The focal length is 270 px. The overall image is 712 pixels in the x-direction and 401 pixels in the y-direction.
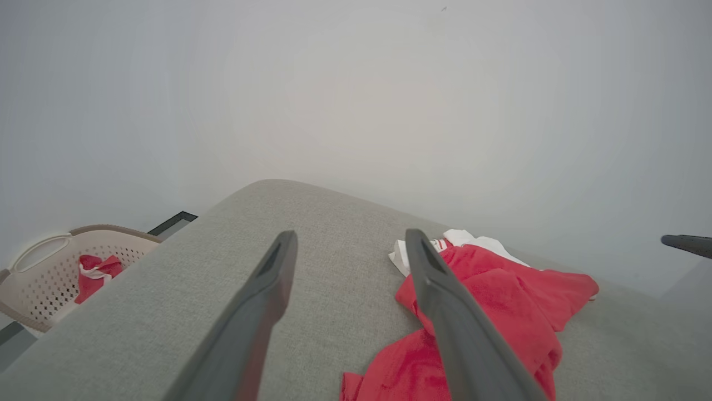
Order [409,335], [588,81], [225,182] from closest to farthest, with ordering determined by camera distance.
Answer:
[409,335] → [588,81] → [225,182]

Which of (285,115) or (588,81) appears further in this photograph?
(285,115)

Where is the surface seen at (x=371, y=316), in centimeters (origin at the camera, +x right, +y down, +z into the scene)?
(1.8, 13.0, 28.8)

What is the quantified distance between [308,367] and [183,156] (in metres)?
0.72

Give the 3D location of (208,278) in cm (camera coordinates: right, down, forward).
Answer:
(-15.9, 9.3, 29.6)

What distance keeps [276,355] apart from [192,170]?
2.263 ft

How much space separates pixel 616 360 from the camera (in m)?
0.29

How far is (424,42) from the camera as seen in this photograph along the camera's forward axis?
50.1 cm

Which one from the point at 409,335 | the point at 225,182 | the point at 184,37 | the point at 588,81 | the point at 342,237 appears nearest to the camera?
the point at 409,335

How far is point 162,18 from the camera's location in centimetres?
58.6

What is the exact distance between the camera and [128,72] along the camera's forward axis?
22.51 inches

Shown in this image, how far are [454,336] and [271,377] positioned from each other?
223mm

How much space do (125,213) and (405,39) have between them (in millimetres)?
770

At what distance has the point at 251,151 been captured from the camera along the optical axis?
696 mm

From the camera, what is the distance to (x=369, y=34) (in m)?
0.51

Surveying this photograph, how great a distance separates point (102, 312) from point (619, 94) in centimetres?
80.5

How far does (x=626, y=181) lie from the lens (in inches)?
21.43

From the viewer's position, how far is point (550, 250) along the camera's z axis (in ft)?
2.12

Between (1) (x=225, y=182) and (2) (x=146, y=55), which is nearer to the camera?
(2) (x=146, y=55)

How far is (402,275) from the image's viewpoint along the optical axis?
345 millimetres

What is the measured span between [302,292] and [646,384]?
386 mm

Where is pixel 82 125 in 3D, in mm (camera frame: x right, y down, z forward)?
(-530, -131, 513)

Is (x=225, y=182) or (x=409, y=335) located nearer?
(x=409, y=335)
